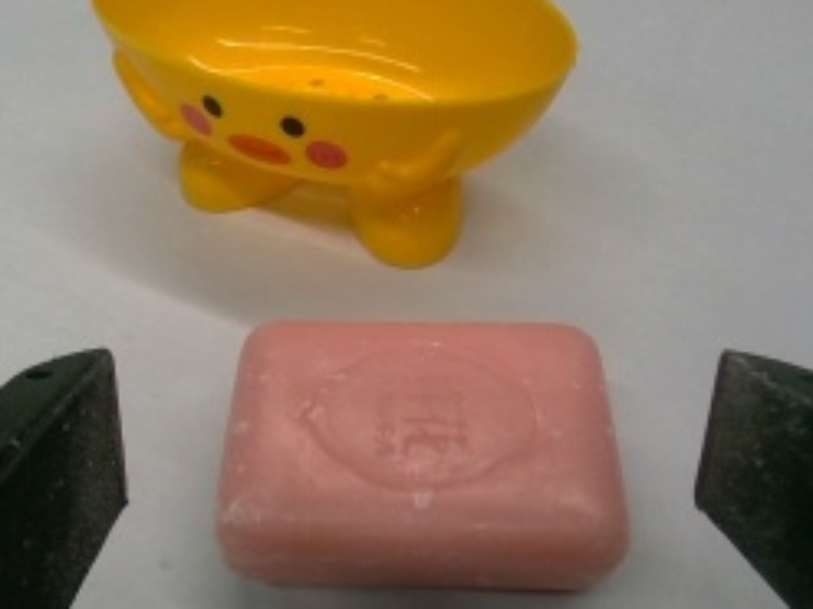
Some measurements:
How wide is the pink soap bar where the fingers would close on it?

approx. 5.2 cm

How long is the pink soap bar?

approx. 7.5 cm

